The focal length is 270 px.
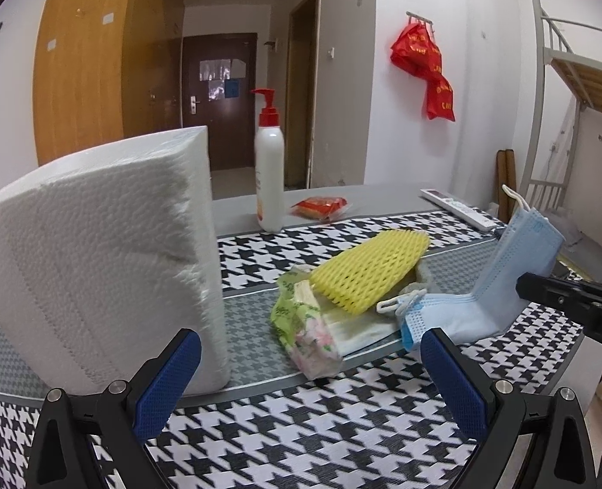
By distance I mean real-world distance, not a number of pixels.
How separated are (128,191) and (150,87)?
2027 millimetres

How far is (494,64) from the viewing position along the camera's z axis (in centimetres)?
126.1

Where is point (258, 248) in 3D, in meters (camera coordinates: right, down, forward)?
(-0.055, 0.005, 0.340)

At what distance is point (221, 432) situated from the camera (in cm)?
13.6

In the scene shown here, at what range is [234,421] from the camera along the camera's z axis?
0.477 ft

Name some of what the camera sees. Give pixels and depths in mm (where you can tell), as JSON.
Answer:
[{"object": "green floral packet", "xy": [304, 324], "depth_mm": 176}, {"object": "red snack packet", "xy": [321, 207], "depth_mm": 412}, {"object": "white pump bottle", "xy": [268, 164], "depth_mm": 329}, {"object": "yellow foam net", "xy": [368, 270]}, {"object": "houndstooth cloth", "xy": [308, 448], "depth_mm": 130}, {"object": "white foam block", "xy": [93, 262], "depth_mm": 93}]

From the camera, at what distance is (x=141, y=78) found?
1186 millimetres

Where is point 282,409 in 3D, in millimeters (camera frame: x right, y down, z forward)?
(-13, 113, 156)

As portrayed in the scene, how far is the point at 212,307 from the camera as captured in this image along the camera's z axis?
0.14 meters

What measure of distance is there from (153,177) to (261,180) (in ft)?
0.85

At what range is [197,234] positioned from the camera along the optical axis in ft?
0.40

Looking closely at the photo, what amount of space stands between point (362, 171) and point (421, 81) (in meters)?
0.68

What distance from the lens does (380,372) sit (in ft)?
0.60

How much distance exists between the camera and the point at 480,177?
1743 millimetres

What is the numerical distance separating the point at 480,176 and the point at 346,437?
2247mm

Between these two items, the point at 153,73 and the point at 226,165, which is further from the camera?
the point at 226,165

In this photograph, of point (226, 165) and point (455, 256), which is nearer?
point (455, 256)

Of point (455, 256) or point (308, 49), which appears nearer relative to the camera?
point (455, 256)
